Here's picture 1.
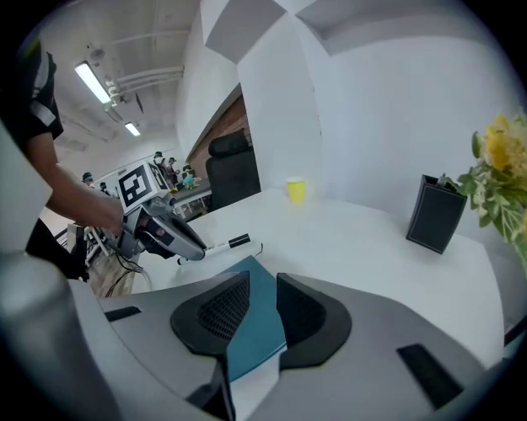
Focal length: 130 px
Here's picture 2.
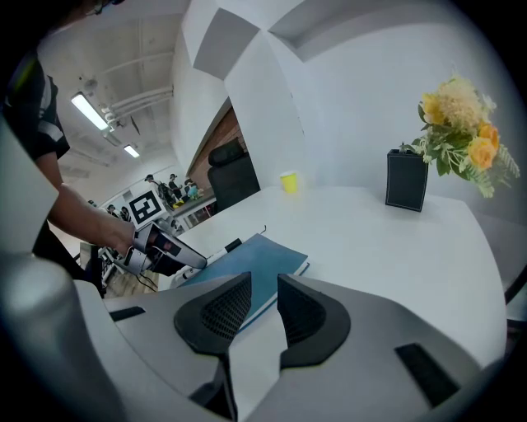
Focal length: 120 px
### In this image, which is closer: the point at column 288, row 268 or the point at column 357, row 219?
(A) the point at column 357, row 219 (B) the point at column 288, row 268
(B) the point at column 288, row 268

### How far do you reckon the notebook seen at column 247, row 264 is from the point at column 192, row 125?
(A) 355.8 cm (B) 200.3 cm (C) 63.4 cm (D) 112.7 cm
(B) 200.3 cm

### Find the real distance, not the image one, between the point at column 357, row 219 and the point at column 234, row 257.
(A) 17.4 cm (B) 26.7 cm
(B) 26.7 cm

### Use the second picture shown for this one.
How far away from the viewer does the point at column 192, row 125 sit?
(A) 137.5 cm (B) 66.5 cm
(A) 137.5 cm

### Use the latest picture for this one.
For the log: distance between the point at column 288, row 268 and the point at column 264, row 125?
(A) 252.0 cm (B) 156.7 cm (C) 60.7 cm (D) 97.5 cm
(C) 60.7 cm

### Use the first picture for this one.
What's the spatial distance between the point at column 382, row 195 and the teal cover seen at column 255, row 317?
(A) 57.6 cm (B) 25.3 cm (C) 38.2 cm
(A) 57.6 cm

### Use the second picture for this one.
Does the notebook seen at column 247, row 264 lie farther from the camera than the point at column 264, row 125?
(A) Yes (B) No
(B) No

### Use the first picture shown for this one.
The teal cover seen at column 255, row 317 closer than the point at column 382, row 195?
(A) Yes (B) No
(A) Yes

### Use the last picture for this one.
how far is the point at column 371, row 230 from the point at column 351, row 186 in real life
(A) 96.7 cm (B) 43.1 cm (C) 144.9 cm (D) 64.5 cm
(B) 43.1 cm

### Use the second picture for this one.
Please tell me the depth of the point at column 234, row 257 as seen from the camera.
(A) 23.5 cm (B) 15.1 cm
(A) 23.5 cm

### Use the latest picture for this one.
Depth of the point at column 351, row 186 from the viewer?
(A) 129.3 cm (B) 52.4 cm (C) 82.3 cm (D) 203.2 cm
(B) 52.4 cm

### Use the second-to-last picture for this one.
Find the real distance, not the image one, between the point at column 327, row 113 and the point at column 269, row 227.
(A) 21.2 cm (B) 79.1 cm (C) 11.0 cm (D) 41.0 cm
(D) 41.0 cm

